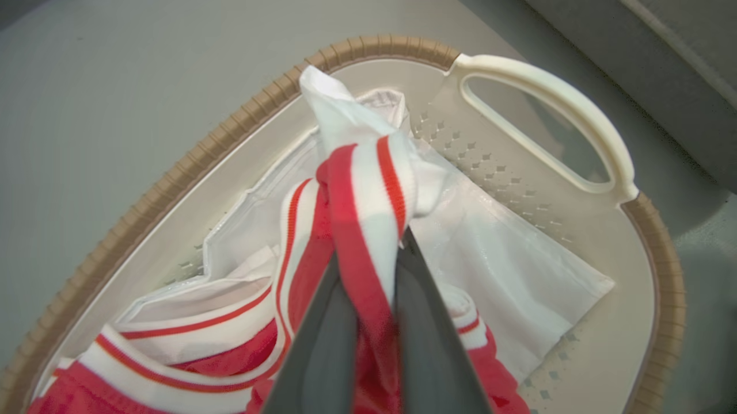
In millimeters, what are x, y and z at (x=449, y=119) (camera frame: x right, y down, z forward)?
(52, -50, 179)

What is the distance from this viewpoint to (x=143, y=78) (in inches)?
11.37

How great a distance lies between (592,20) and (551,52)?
0.284ft

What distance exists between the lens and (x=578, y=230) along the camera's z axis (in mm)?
168

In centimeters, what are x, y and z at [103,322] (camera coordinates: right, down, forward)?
(-12.5, 5.9, 12.5)

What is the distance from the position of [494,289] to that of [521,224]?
50 millimetres

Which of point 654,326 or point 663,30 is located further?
point 663,30

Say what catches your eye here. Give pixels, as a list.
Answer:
- jersey (369,189)

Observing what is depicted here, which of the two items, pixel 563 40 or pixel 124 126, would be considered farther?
pixel 563 40

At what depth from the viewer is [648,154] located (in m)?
0.316

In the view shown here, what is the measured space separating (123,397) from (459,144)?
8.60 inches

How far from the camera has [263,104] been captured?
0.443 ft

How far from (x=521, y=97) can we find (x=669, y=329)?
0.267 m

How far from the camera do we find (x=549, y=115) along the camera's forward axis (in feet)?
1.049

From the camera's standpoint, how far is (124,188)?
10.40 inches

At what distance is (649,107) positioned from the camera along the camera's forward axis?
277 millimetres

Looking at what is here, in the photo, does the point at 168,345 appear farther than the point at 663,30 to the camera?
No

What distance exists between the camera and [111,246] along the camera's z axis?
11.6 cm
